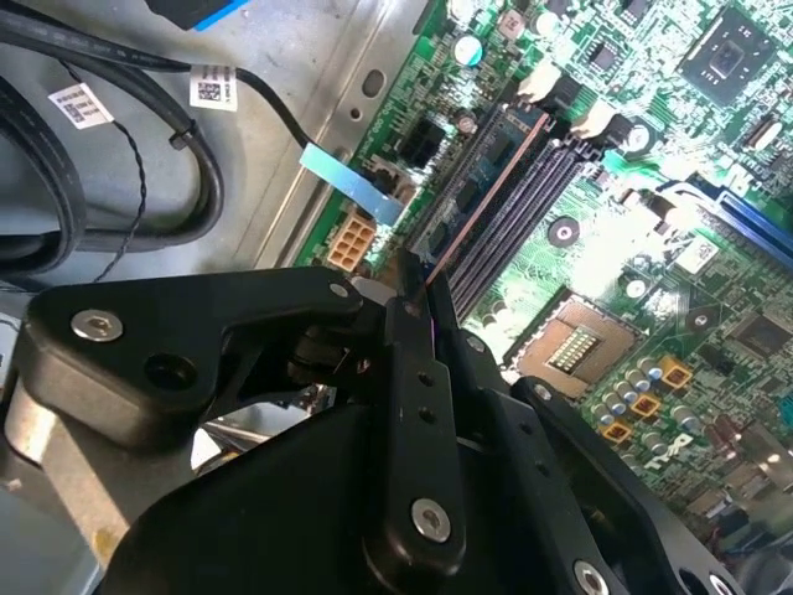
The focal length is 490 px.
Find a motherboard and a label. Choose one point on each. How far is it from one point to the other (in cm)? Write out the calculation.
Motherboard: at (582, 155), depth ≈ 15.3 cm
Label: at (213, 83), depth ≈ 14.5 cm
Offset in the image plane ≈ 11.5 cm
Depth offset = 15.3 - 14.5 = 0.8 cm
Total distance = √(offset in the image plane² + depth offset²) = √(11.5² + 0.8²) = 11.5 cm
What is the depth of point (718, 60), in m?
0.15
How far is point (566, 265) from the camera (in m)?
0.19
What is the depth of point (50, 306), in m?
0.07
